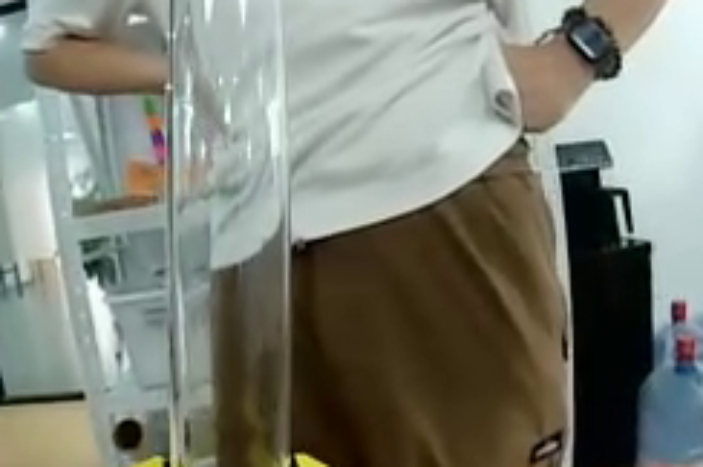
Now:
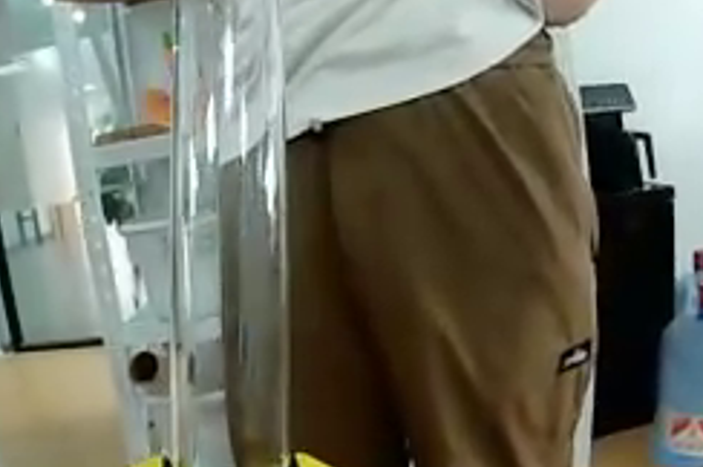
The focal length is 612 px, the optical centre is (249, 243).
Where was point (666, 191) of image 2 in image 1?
[644, 247]
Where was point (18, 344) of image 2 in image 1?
[0, 397]
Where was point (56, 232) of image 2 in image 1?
[36, 282]
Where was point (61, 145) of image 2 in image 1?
[42, 197]
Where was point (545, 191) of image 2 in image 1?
[519, 300]
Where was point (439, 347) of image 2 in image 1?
[416, 446]
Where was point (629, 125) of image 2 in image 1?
[607, 181]
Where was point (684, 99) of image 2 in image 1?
[661, 152]
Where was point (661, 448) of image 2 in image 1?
out of view
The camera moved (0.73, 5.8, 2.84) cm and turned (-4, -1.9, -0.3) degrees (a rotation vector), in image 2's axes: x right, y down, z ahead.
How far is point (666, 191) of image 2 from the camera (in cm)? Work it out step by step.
In image 1: (644, 247)
Lens distortion: too large to triangulate
Estimated depth ≈ 134.9 cm
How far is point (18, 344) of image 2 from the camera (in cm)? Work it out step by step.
In image 1: (0, 397)
Lens distortion: too large to triangulate
Estimated depth ≈ 339.8 cm
